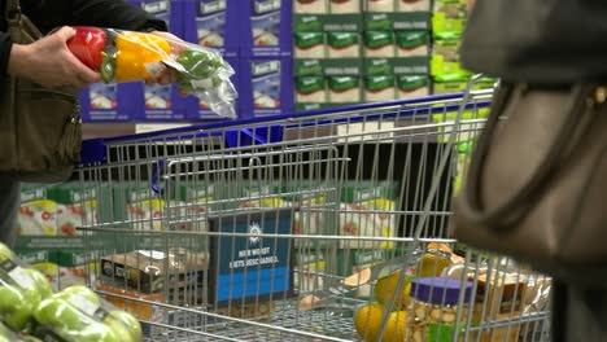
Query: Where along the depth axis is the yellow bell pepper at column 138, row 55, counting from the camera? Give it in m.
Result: Estimated at 2.394 m.
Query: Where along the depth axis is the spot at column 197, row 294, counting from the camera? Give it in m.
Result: Estimated at 2.417 m.
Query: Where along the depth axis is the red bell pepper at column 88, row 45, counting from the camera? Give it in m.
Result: Estimated at 2.353 m.
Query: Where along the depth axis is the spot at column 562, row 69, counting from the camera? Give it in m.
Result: Estimated at 1.563 m.
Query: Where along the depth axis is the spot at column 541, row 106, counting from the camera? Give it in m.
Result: Estimated at 1.588 m.
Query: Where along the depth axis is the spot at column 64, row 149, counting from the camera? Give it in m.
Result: Estimated at 2.474 m.
